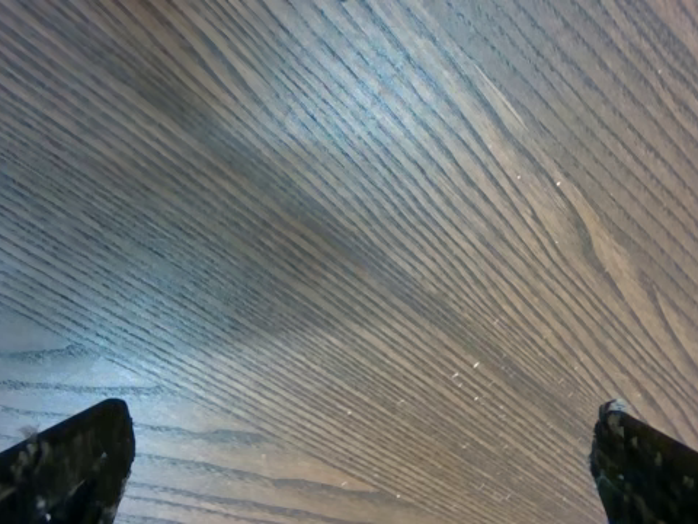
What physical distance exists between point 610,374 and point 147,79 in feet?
0.81

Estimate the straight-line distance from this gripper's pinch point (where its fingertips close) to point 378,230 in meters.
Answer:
0.10

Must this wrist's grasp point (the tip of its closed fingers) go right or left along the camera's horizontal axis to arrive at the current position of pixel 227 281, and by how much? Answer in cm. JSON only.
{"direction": "left", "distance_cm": 4.6}

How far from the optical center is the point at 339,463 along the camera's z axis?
8.55 inches

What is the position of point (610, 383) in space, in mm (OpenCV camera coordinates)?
(139, 64, 243)

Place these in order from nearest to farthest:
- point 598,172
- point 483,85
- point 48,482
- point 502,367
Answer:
point 48,482 → point 483,85 → point 598,172 → point 502,367

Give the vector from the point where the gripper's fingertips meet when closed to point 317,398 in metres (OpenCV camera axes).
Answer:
(-0.016, 0.023, 0.105)

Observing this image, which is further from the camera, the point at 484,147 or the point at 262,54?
the point at 484,147

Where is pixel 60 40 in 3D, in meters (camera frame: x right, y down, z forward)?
(-0.080, -0.061, 0.133)

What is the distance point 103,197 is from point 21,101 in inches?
1.30

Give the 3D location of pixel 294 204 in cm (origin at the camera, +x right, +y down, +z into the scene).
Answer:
(-1.9, -2.0, 16.7)

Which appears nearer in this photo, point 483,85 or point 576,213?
point 483,85

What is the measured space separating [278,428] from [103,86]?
0.14 meters

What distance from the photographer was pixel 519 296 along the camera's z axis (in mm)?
206

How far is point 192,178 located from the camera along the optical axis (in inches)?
6.11

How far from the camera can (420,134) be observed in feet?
0.55

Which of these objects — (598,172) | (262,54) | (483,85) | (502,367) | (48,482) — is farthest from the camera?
(502,367)

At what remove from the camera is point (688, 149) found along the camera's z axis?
0.20m

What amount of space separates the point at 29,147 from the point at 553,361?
22.7 centimetres

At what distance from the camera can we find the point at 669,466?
7.0 centimetres

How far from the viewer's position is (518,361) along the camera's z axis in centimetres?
22.1

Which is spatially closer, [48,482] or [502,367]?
[48,482]

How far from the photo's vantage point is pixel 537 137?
17.9cm

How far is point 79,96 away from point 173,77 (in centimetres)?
2.7

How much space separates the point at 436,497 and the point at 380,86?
203 millimetres

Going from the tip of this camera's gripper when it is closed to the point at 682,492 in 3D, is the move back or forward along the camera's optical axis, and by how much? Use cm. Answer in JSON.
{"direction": "back", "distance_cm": 2.8}

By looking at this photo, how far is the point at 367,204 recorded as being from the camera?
0.17m
